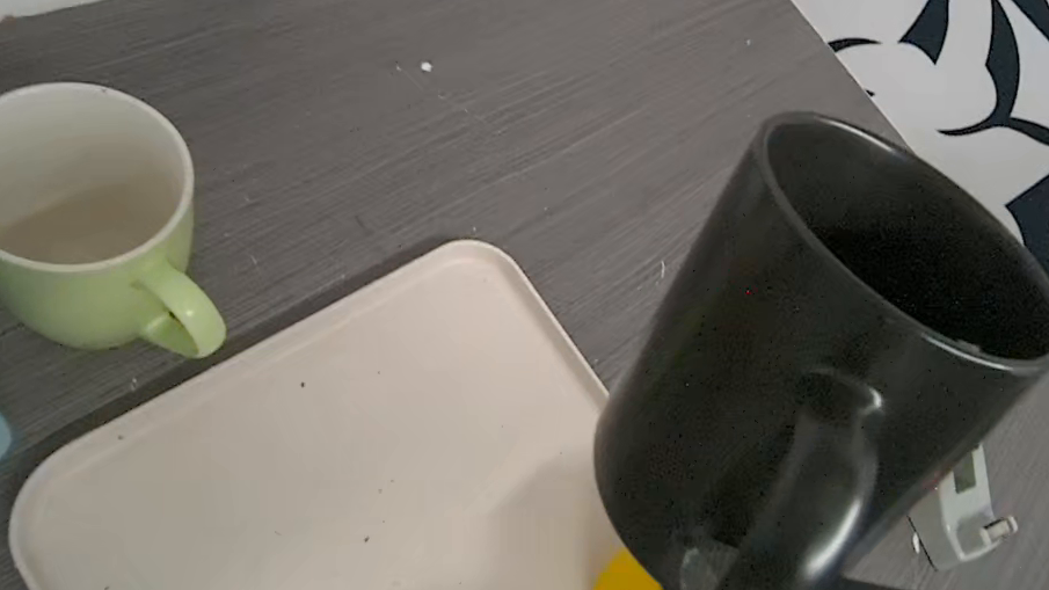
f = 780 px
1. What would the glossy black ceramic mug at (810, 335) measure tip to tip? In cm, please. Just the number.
12.0
